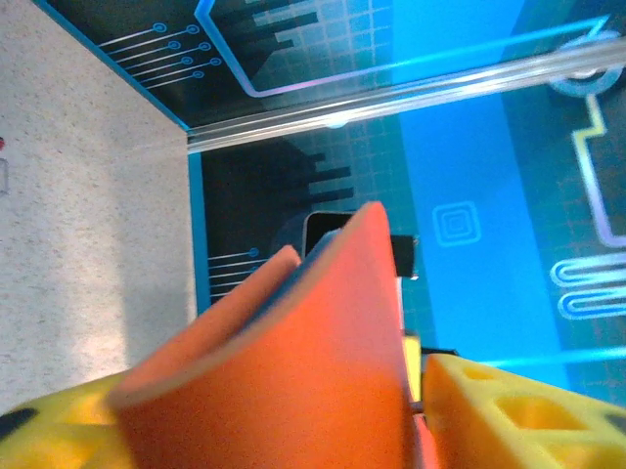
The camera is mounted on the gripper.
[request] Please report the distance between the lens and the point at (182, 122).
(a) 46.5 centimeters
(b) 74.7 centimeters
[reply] (b)
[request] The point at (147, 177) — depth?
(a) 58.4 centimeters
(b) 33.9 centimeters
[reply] (a)
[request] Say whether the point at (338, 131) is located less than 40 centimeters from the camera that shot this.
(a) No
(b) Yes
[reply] (a)
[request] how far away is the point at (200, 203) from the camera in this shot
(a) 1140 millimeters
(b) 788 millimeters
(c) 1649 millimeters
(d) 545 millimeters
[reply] (b)
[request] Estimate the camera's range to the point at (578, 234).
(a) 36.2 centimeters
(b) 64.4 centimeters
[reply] (b)
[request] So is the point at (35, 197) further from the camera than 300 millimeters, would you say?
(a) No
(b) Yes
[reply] (b)
